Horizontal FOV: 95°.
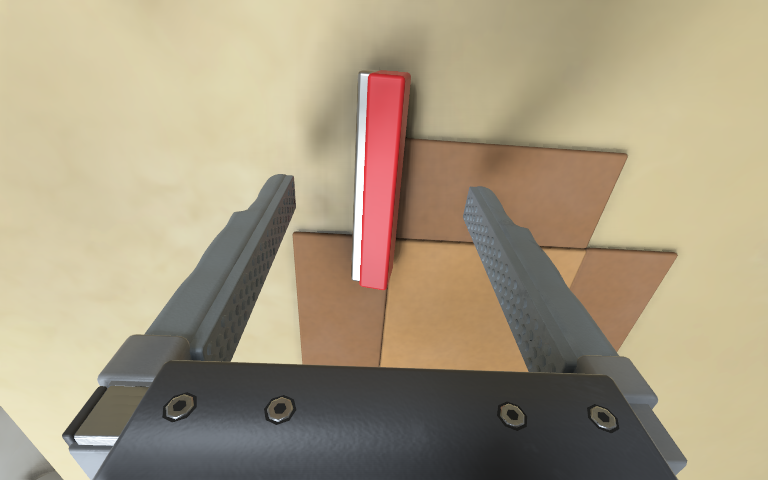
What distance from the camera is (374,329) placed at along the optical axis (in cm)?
25.1

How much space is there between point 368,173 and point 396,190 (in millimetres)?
16

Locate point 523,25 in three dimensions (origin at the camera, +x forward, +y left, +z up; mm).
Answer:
(157, -62, 95)

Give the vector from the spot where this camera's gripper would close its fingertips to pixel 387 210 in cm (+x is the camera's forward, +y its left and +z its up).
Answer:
(0.6, -0.3, -0.6)

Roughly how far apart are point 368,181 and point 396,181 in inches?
0.52

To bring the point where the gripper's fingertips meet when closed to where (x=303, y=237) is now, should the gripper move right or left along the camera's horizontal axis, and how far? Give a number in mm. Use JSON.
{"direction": "left", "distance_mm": 47}

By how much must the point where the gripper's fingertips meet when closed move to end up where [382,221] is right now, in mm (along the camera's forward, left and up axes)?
(9, 0, -11)

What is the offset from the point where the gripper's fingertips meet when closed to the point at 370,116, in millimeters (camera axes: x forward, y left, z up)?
(-14, 5, 33)

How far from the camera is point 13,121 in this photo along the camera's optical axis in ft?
0.576

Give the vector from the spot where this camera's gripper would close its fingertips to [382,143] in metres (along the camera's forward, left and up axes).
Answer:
(-0.010, 0.000, 0.023)

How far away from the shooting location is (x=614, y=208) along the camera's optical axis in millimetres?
207

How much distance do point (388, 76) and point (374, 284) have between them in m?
0.105

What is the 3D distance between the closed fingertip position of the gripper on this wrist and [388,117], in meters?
0.036

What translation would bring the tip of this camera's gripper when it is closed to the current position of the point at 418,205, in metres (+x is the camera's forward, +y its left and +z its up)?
(0.032, -0.021, -0.001)

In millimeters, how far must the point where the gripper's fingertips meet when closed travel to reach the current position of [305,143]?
52

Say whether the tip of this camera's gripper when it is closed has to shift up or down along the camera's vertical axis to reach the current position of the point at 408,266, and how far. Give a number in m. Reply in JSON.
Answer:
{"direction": "down", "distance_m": 0.037}

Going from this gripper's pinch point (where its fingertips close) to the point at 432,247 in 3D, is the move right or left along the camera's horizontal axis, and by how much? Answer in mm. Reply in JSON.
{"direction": "right", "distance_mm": 30}

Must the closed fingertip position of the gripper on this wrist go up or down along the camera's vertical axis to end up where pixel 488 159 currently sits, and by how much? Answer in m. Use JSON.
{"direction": "up", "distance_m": 0.022}

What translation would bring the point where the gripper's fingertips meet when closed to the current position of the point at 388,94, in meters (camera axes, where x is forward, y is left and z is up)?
(-0.020, -0.003, 0.040)

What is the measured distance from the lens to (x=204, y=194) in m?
0.198
